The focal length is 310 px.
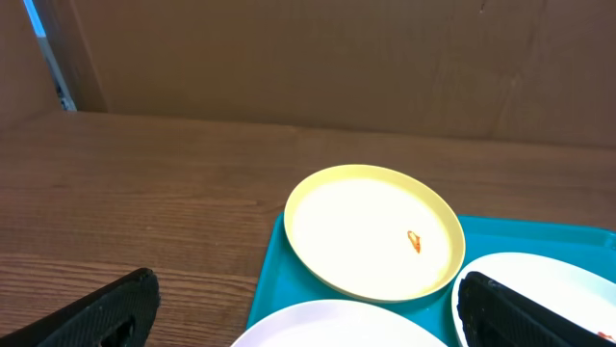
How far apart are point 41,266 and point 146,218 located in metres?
0.099

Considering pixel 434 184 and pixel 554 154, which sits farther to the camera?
pixel 554 154

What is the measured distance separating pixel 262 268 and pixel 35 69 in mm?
607

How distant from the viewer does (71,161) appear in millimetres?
451

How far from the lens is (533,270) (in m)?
0.295

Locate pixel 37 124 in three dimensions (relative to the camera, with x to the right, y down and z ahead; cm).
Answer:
(-48.3, -8.8, 54.7)

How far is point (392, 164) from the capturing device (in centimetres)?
49.9

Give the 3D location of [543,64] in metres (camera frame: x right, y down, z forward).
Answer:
(0.394, -0.186, 0.521)

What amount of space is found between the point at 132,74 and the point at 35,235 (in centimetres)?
36.4

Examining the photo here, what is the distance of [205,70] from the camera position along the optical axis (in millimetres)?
568

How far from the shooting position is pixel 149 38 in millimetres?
543

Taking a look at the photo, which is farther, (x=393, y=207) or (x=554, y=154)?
(x=554, y=154)

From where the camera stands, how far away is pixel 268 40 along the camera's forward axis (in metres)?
0.531

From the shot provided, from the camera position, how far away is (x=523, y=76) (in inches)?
21.02

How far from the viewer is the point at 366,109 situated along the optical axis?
58.5cm

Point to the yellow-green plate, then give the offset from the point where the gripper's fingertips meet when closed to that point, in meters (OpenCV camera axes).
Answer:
[373, 231], offset (0.072, 0.030, 0.251)

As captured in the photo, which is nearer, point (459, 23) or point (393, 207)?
point (393, 207)

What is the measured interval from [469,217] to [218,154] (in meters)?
0.364
